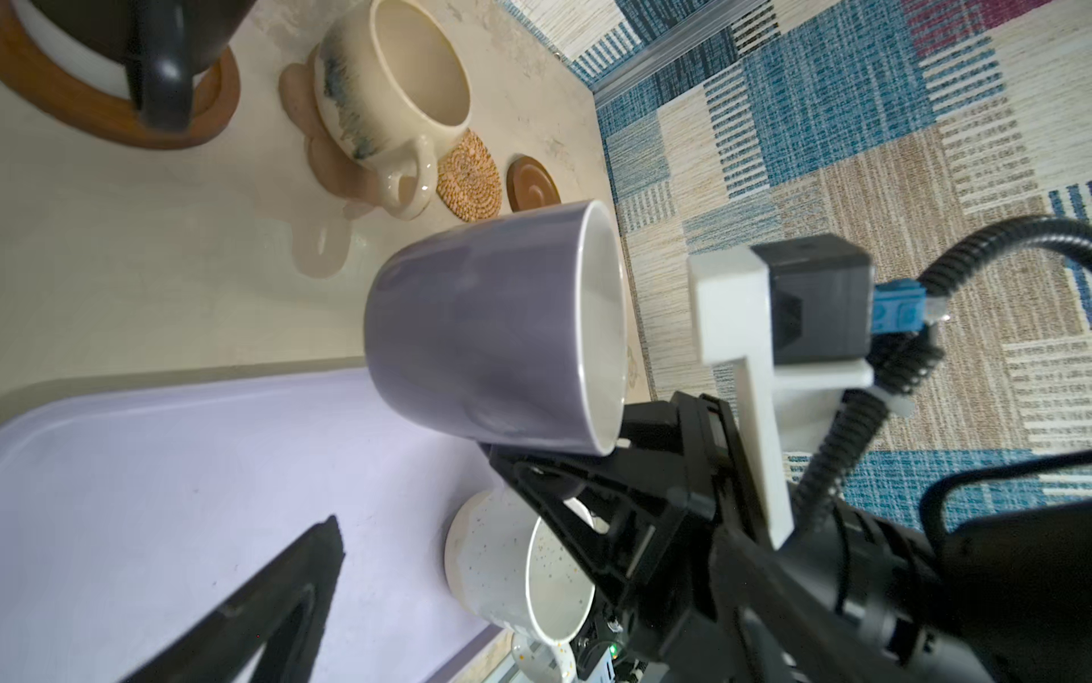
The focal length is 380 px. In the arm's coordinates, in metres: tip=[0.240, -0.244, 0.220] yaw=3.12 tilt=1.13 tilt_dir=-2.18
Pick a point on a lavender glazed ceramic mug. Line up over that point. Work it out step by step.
Lavender glazed ceramic mug: pixel (473, 337)
Where the gripper would land: (247, 523)
Error right in the picture ≈ -0.002 m
Error up in the picture ≈ 0.057 m
Picture right, in the arm's axes = (cos(yaw), sin(yaw)) = (cos(3.12), sin(3.12)) = (-1.000, 0.022)
Picture up, in the arm's axes = (-sin(yaw), cos(yaw)) = (-0.022, -1.000)
Move = error right × picture right + error up × picture up = -0.002 × (-1.000, 0.022) + 0.057 × (-0.022, -1.000) = (0.001, -0.057) m
Goal = tip + move = (0.240, -0.244) + (0.001, -0.057) = (0.241, -0.301) m
Distance to move = √(0.001² + (-0.057)²) = 0.057 m
Lined up to begin with (within 0.02 m)? 0.057 ≥ 0.02, so no
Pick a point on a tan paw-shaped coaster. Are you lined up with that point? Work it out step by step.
Tan paw-shaped coaster: pixel (331, 168)
Where the gripper would land: (247, 523)
Error right in the picture ≈ -0.001 m
Error up in the picture ≈ 0.229 m
Picture right, in the arm's axes = (cos(yaw), sin(yaw)) = (cos(3.12), sin(3.12)) = (-1.000, 0.022)
Picture up, in the arm's axes = (-sin(yaw), cos(yaw)) = (-0.022, -1.000)
Move = error right × picture right + error up × picture up = -0.001 × (-1.000, 0.022) + 0.229 × (-0.022, -1.000) = (-0.004, -0.229) m
Goal = tip + move = (0.240, -0.244) + (-0.004, -0.229) = (0.236, -0.473) m
Distance to move = √((-0.004)² + (-0.229)²) = 0.229 m
Lined up (within 0.02 m)? 0.229 ≥ 0.02, so no
